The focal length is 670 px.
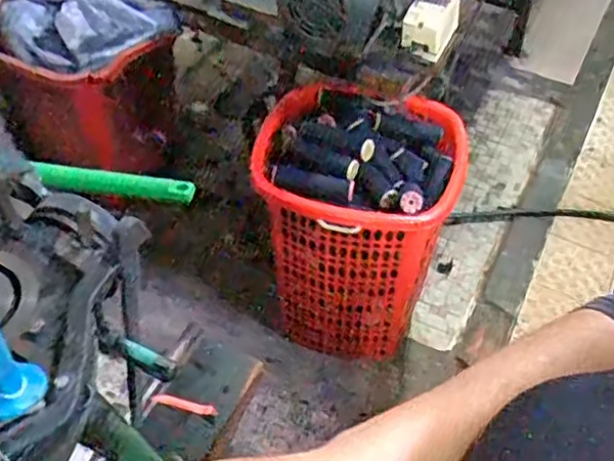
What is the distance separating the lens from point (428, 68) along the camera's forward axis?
3.843 feet

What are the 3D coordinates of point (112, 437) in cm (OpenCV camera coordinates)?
(-18.2, 19.5, 65.1)

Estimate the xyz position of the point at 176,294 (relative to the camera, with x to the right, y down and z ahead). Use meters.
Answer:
(-0.289, 0.142, 1.525)

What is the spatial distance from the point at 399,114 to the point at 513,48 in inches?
39.86

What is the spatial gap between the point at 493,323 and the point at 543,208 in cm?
41.7

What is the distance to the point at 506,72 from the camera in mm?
2101

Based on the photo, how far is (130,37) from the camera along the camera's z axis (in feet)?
4.907

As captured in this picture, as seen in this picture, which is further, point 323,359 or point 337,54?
point 323,359

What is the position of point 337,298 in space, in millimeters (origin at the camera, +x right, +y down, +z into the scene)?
(66, 143, 1407)

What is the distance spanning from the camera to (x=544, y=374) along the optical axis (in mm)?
358

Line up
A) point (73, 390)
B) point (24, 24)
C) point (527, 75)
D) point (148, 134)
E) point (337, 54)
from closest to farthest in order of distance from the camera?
point (73, 390) → point (337, 54) → point (24, 24) → point (148, 134) → point (527, 75)

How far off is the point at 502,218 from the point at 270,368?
76.1 cm

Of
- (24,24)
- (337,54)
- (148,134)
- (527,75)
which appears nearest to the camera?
(337,54)

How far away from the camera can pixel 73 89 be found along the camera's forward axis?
4.981 feet

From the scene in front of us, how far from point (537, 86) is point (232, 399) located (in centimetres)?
138.7

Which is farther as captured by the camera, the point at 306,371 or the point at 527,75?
the point at 527,75

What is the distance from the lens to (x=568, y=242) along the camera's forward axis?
5.598ft

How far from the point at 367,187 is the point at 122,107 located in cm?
65.1

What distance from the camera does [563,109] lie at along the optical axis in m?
2.035

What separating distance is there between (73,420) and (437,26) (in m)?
0.860

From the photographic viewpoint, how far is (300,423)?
1.438 metres

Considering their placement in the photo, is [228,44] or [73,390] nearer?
[73,390]

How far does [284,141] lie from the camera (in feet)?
4.099
